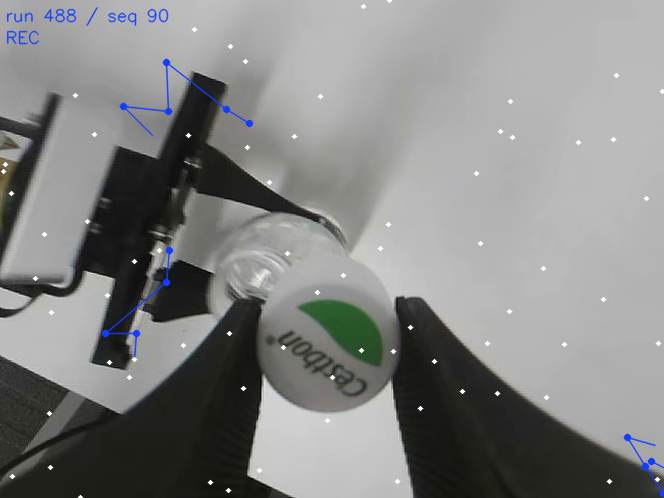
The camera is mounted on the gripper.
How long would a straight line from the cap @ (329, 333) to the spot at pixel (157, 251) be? It comes to 18.4 cm.
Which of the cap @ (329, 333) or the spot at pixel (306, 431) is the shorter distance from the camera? The cap @ (329, 333) is the nearer one.
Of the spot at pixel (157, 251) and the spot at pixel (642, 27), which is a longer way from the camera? The spot at pixel (642, 27), I'd say.
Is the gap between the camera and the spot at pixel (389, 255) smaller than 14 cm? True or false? False
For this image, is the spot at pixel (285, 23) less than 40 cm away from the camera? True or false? True
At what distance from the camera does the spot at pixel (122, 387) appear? It's about 36.7 cm away.
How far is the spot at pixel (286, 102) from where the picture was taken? Maybe 33.9 cm.
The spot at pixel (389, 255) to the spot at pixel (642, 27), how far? roughly 21.1 cm
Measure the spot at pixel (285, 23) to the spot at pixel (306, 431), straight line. Around 27.8 cm.
